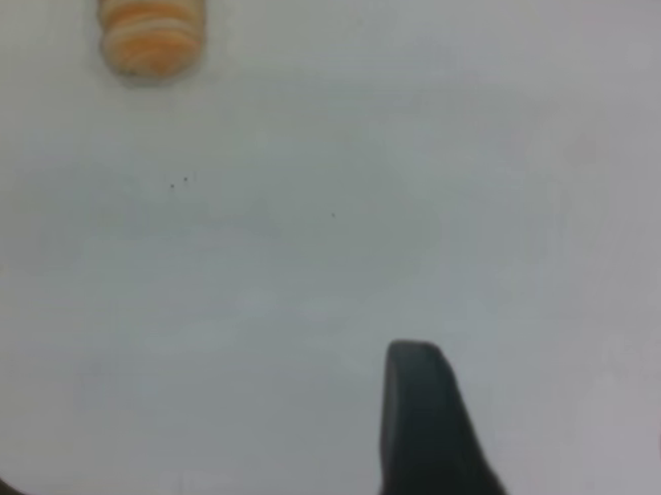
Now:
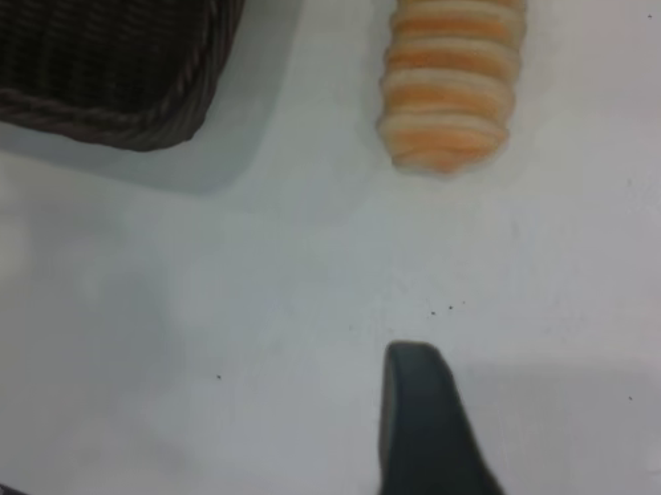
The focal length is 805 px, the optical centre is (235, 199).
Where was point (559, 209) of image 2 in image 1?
[253, 96]
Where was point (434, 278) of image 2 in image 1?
[167, 160]
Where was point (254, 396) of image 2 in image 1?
[23, 283]
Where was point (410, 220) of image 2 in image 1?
[141, 122]
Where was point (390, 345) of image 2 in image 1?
[139, 217]
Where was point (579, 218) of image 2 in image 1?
[268, 100]
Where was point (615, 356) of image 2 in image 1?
[312, 191]
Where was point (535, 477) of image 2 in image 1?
[270, 291]
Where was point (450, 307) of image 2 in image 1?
[183, 180]
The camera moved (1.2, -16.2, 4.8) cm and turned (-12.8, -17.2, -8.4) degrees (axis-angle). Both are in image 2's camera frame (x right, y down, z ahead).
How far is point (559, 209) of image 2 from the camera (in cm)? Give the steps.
In image 1: (253, 96)
Lens distortion: small
With the camera's turn undone = (253, 96) rotated by (12.8, 17.2, 8.4) degrees = (544, -85)
Disparity in y = -85 - 209 = -294 px
Pixels from centre = -85 - 199 = -284 px
Depth = (focal length * move down - pixels from centre * move ahead) / disparity = (805 * (-16.2) - (-284) * 4.8) / (-294) = (-13041 - (-1363.2)) / (-294) = -11677.8 / (-294) = 39.7 cm
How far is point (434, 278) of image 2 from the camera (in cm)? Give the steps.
In image 1: (167, 160)
Lens distortion: small
With the camera's turn undone = (167, 160) rotated by (12.8, 17.2, 8.4) degrees = (435, -21)
Disparity in y = -21 - 278 = -299 px
Pixels from centre = -21 - 199 = -220 px
Depth = (focal length * move down - pixels from centre * move ahead) / disparity = (805 * (-16.2) - (-220) * 4.8) / (-299) = (-13041 - (-1056)) / (-299) = -11985 / (-299) = 40.1 cm
